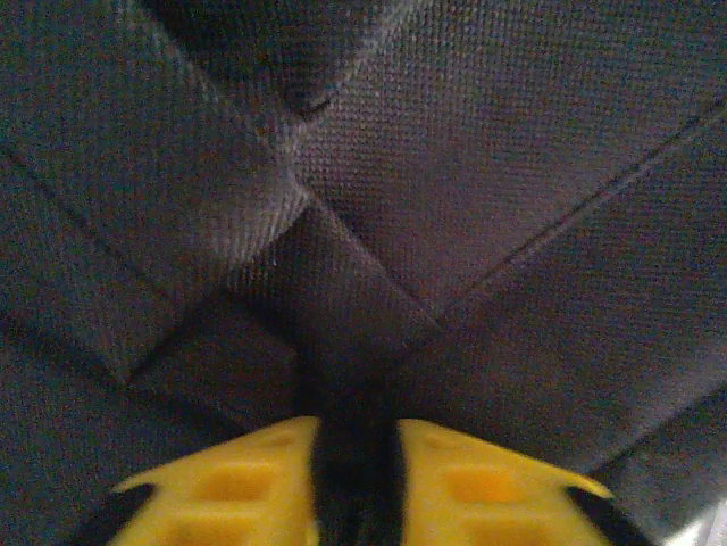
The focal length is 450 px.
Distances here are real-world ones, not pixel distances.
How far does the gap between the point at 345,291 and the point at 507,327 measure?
0.032 m

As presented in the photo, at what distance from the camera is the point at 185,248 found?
7.4cm

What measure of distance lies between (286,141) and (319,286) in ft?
0.083

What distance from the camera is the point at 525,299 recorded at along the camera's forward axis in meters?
0.083

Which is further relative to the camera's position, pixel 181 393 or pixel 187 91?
pixel 181 393

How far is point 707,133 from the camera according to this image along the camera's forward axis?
0.073 meters

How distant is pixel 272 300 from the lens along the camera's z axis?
8.3cm

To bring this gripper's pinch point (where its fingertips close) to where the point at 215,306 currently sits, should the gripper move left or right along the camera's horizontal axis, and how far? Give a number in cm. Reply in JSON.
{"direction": "left", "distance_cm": 2.7}

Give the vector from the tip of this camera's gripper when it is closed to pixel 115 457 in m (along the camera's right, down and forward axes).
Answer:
(-0.053, 0.005, 0.002)

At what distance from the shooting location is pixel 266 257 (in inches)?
3.12

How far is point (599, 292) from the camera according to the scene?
0.268 ft

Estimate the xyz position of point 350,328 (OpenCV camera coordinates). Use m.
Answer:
(-0.001, 0.010, 0.084)

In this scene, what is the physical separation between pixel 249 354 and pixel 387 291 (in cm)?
2.9

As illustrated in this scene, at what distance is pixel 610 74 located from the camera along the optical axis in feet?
0.226

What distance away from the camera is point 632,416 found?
8.9cm

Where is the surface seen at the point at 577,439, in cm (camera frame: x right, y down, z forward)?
(4.6, 3.3, 9.1)

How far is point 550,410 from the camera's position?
90mm

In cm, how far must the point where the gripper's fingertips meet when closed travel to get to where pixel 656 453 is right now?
6.4

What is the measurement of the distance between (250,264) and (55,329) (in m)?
0.040

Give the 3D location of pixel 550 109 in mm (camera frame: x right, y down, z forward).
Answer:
(31, -27, 71)

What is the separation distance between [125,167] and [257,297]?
31mm

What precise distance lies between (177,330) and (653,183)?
3.46 inches
